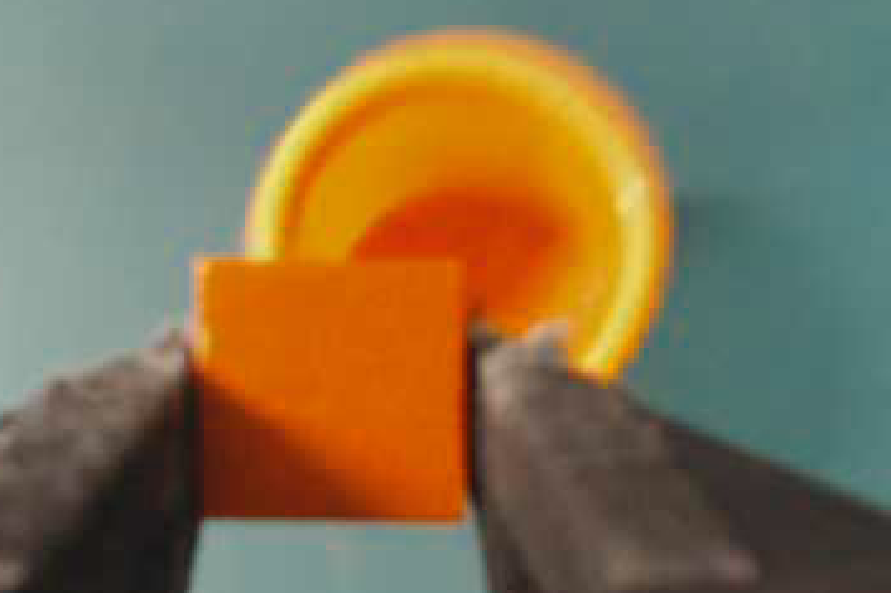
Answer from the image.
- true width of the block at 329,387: 0.023m
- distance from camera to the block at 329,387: 0.145m
